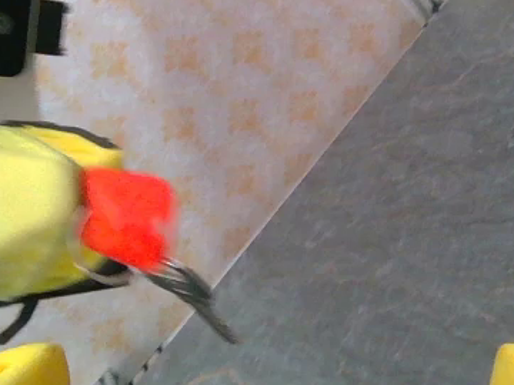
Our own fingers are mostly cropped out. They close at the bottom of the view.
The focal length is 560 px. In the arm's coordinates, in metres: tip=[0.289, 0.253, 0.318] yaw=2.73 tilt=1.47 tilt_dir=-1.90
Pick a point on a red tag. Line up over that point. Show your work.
Red tag: at (127, 218)
Spot straight below the gripper: below the picture
Error right in the picture: about -0.030 m
Error up in the picture: about 0.045 m
Picture right, in the arm's axes = (cos(yaw), sin(yaw)) = (cos(2.73), sin(2.73)) = (-0.916, 0.400)
Picture up, in the arm's axes = (-sin(yaw), cos(yaw)) = (-0.400, -0.916)
Move = error right * picture right + error up * picture up = -0.030 * (-0.916, 0.400) + 0.045 * (-0.400, -0.916) = (0.009, -0.053) m
Goal = tip + move = (0.289, 0.253) + (0.009, -0.053) = (0.298, 0.200) m
Length of the move = sqrt(0.009^2 + (-0.053)^2) = 0.054 m
Lined up to begin with (within 0.02 m)? 0.054 >= 0.02, so no
